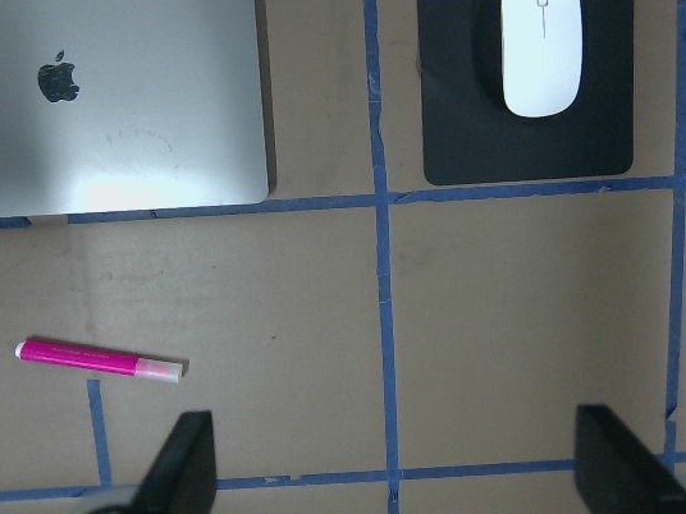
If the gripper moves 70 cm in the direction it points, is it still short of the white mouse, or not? no
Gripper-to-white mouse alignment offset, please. 12.5 cm right / 15.5 cm up
